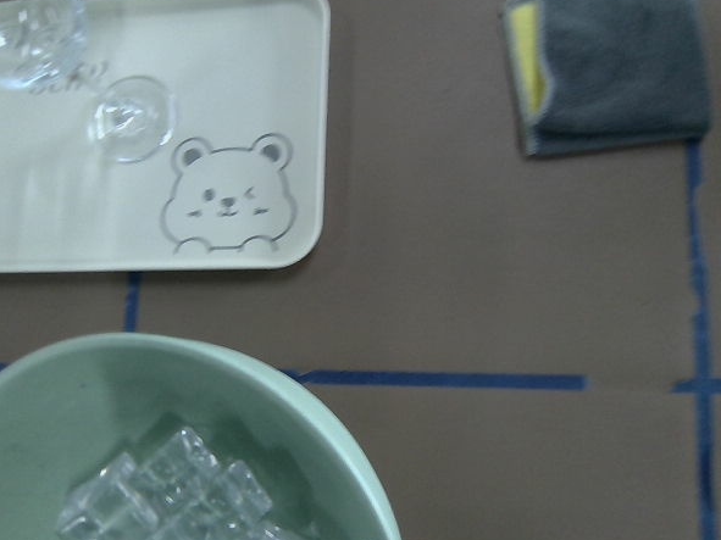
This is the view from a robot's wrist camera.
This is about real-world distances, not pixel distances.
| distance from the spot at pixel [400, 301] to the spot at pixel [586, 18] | 9.5 inches. |
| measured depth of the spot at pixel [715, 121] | 15.5 inches. |
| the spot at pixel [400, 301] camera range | 15.7 inches. |
